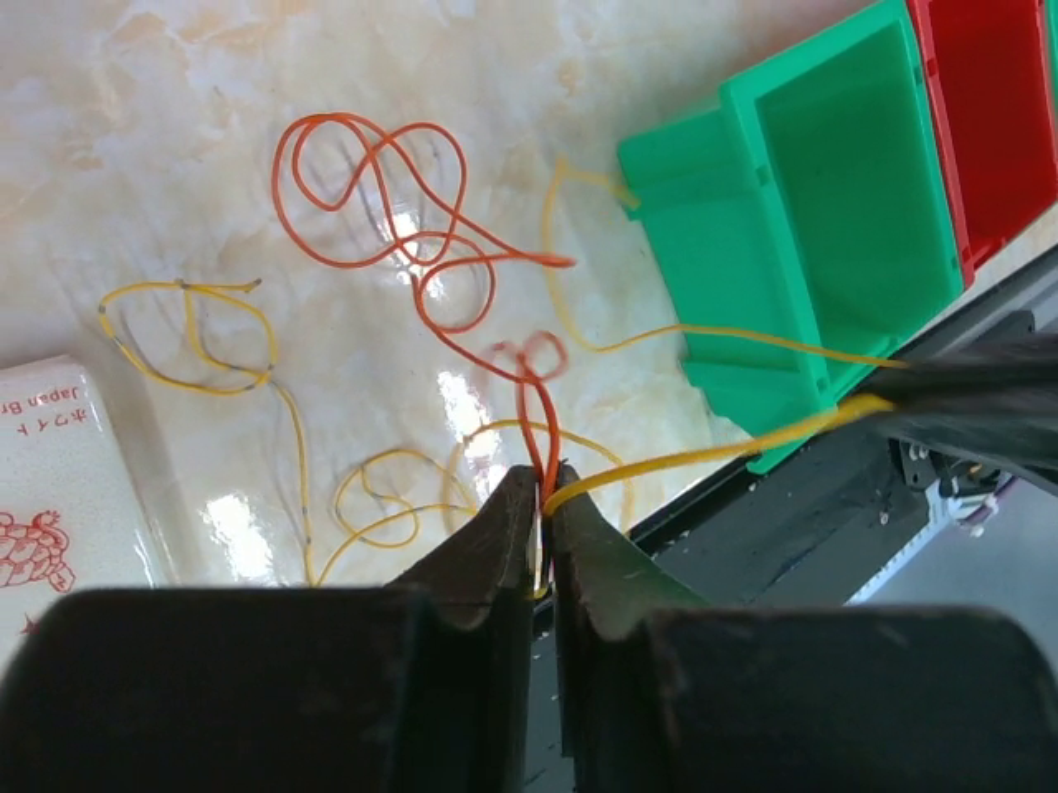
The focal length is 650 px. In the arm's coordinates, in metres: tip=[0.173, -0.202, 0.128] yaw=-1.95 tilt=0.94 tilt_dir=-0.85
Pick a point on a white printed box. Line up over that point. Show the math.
White printed box: at (75, 532)
Spot straight below the gripper: (382, 430)
Gap right in the image ≈ -0.096 m
Gap up in the image ≈ -0.020 m
Image right, in the arm's axes = (cos(yaw), sin(yaw)) = (cos(-1.95), sin(-1.95)) = (-0.370, -0.929)
Image up, in the arm's axes = (-sin(yaw), cos(yaw)) = (0.929, -0.370)
Move = gap right · image right + gap up · image up = -0.096 · (-0.370, -0.929) + (-0.020) · (0.929, -0.370) = (0.017, 0.097) m
Target = tip + move = (0.173, -0.202) + (0.017, 0.097) = (0.190, -0.105) m
Length of the move = √(0.017² + 0.097²) = 0.098 m
Lined up before moving (within 0.02 m)? 0.098 ≥ 0.02, so no
